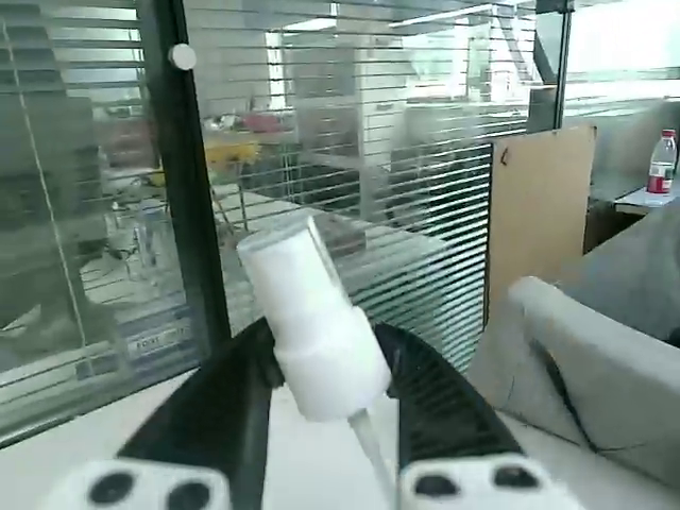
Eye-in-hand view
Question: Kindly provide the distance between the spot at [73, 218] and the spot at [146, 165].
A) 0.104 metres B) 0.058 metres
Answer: A)

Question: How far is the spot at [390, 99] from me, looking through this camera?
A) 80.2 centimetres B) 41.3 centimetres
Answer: A)

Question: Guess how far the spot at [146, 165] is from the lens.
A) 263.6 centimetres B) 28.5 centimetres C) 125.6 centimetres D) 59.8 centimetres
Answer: D)

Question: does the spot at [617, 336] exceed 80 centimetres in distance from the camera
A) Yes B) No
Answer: B)

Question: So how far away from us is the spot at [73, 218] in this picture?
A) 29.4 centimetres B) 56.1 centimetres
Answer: B)

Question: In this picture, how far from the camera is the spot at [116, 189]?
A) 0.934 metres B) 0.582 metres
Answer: B)

